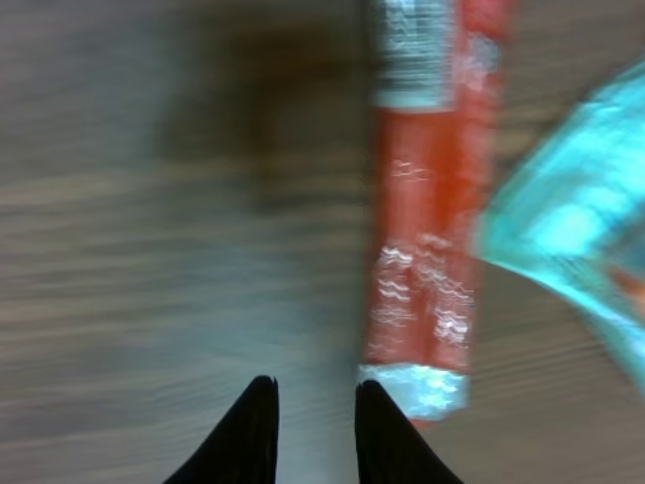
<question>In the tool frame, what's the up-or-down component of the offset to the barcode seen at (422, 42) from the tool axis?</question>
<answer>up: 2.8 inches</answer>
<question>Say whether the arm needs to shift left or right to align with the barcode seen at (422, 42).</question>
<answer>right</answer>
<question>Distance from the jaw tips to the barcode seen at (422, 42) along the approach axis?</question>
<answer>approximately 1.8 inches</answer>
